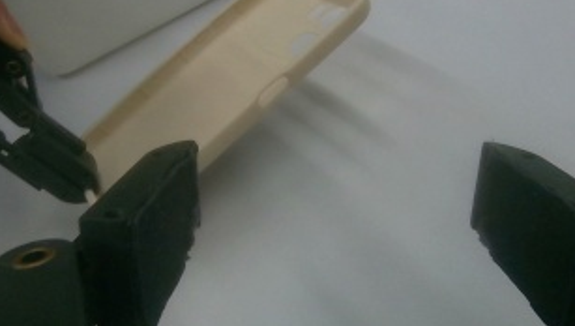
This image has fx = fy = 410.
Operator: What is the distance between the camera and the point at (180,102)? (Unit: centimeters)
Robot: The point at (180,102) sits about 22.7 centimeters away.
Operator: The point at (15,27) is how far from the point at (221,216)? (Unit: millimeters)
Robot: roughly 126 millimeters
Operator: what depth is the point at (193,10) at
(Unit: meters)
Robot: 0.358 meters, roughly.
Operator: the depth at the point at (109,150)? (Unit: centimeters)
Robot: The point at (109,150) sits about 23.1 centimeters away.
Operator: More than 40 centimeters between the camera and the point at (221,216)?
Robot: No.
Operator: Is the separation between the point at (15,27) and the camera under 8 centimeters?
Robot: No.
